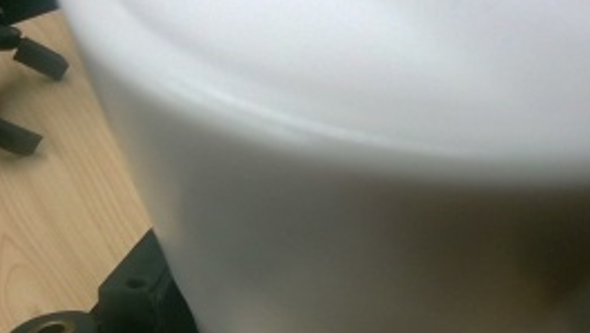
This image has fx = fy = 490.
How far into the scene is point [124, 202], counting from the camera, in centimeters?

about 31.2 cm

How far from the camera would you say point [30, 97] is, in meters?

about 0.401 m

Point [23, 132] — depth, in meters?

about 0.350 m

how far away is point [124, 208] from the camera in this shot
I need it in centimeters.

about 30.7 cm

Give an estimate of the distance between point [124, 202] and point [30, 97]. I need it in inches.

about 6.2 in

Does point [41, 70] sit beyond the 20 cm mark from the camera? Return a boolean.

true

